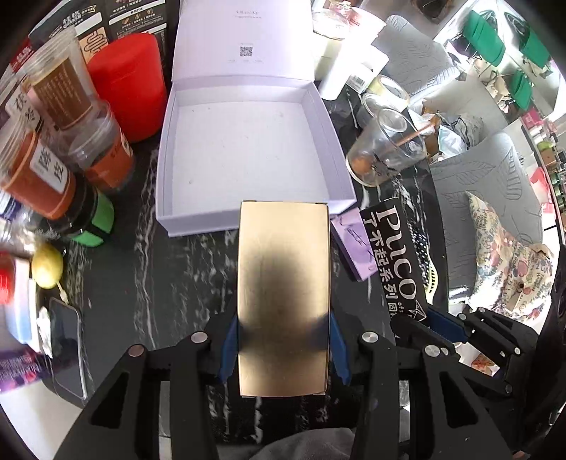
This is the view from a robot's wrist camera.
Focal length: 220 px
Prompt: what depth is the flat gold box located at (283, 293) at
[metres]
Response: 0.097

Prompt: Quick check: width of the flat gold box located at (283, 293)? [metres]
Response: 0.043

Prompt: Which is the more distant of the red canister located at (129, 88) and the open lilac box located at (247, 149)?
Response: open lilac box

